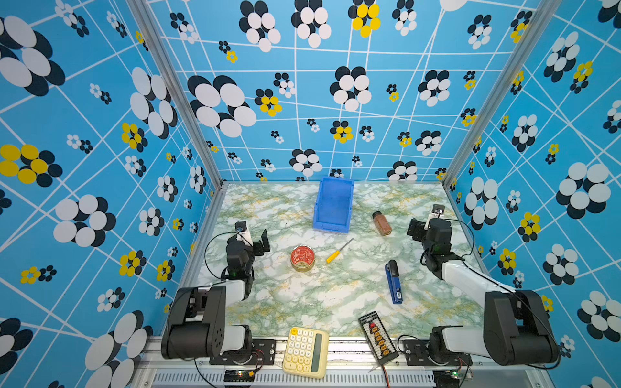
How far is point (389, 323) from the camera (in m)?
0.806
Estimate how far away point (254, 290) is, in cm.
88.0
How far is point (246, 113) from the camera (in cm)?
97.6
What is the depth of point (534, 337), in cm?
42.3
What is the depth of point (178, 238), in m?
0.918
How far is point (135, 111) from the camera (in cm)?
70.0
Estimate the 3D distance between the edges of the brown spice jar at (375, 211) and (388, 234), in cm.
12.0
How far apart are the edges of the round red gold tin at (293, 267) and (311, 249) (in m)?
0.102
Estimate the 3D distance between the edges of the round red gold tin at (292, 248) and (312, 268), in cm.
11.1
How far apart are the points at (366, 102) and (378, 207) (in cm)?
46.7
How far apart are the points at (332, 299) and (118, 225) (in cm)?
69.3
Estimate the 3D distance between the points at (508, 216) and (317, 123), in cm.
81.3
